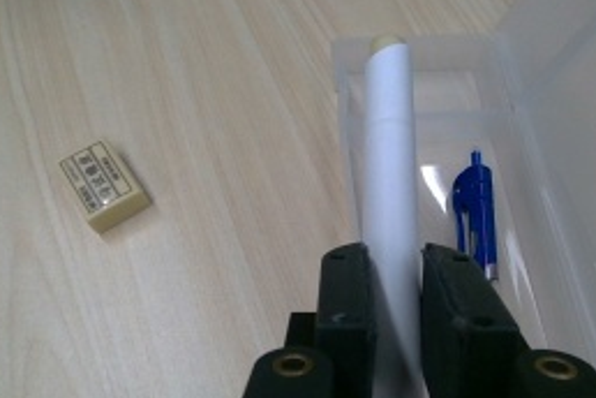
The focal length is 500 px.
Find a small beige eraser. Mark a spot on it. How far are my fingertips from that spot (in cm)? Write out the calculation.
Where the fingertips would meet: at (383, 276), depth ≈ 11.2 cm
Small beige eraser: at (112, 195), depth ≈ 18.8 cm
Forward = object depth - fingertip depth = 18.8 - 11.2 = 7.6 cm
Right of the fingertips ≈ -9.6 cm
Down from the fingertips ≈ -2.6 cm
Total distance = √(forward² + right² + down²) = √(7.6² + (-9.6)² + (-2.6)²) = 12.5 cm
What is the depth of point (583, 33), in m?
0.17
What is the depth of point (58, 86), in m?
0.22
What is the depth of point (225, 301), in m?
0.19
